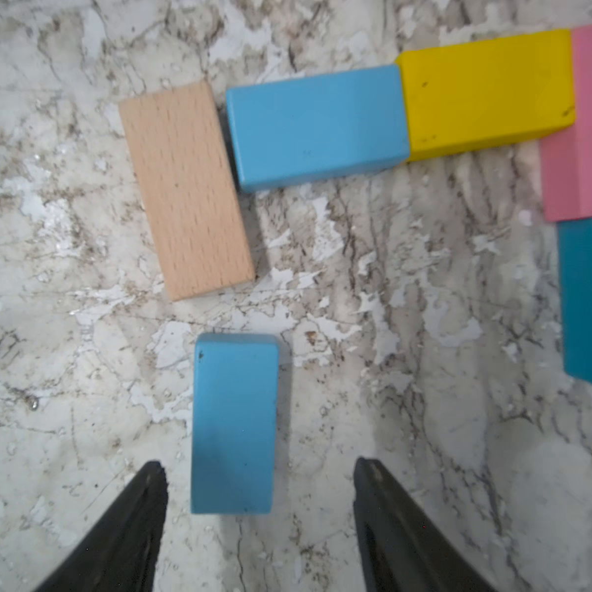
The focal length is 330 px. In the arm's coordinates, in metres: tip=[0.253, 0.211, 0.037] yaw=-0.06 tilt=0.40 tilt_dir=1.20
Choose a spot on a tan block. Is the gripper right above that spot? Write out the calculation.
Tan block: pixel (188, 188)
Where the gripper would land: (247, 448)
Offset right in the image: about -0.019 m
Offset up in the image: about 0.080 m
Image right, in the arm's axes = (cos(yaw), sin(yaw)) = (cos(-0.06), sin(-0.06)) = (0.998, -0.060)
Image up, in the arm's axes = (-sin(yaw), cos(yaw)) = (0.060, 0.998)
Move = offset right * image right + offset up * image up = -0.019 * (0.998, -0.060) + 0.080 * (0.060, 0.998) = (-0.014, 0.081) m
Goal = tip + move = (0.253, 0.211) + (-0.014, 0.081) = (0.239, 0.292) m
Length of the move = sqrt((-0.014)^2 + 0.081^2) = 0.082 m
Lined up (within 0.02 m)? 0.082 >= 0.02, so no
